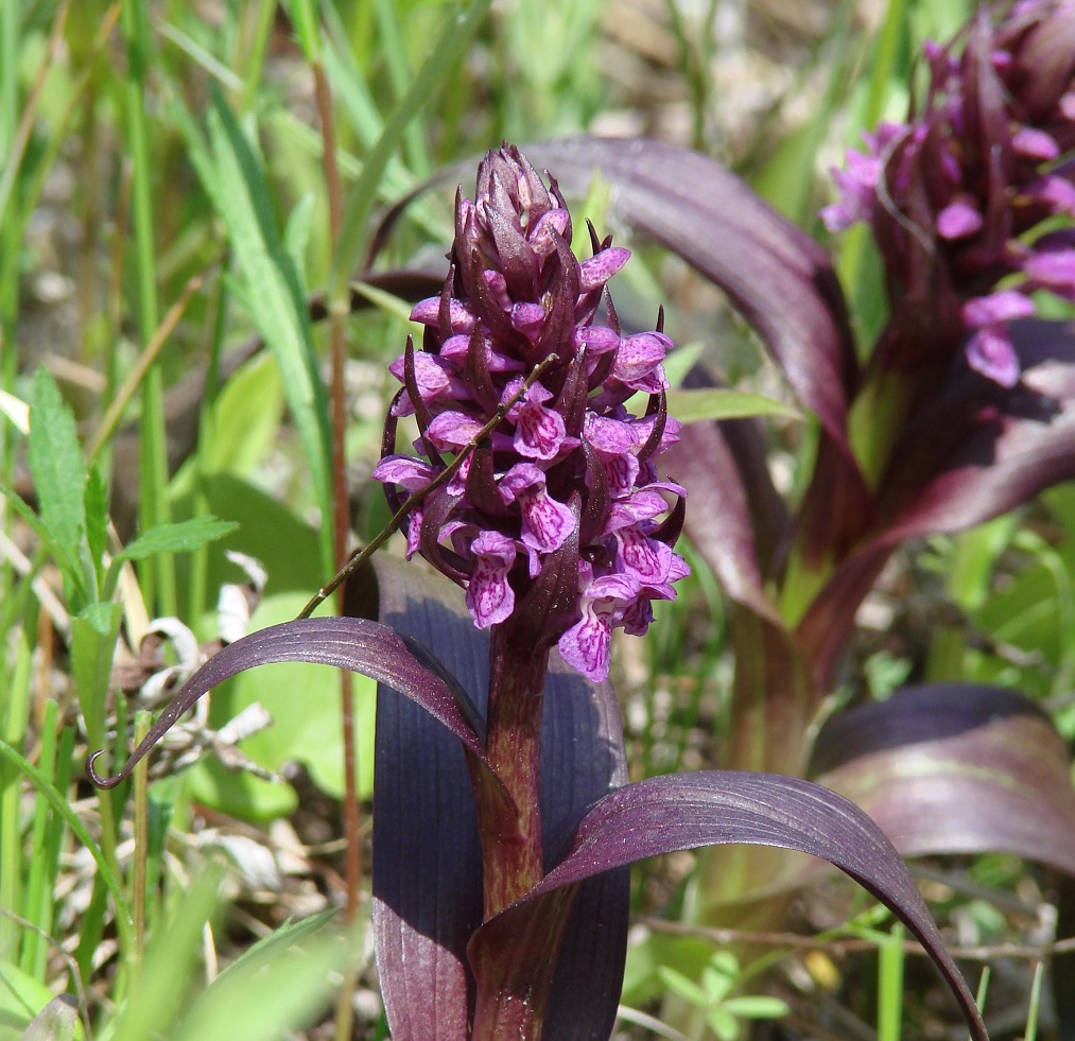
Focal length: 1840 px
The thin brown stem near [339, 481]: how wide? Tell me briefly. I'd put it at 0.2 cm.
Using depth, how far is the slender grass stem near [140, 846] from the green grass blade near [273, 291]? Tell me briefly. The distance is about 9.4 cm.
What distance separates the green grass blade near [273, 291] from the camera? Tell me briefly. I'd say 27.6 cm.
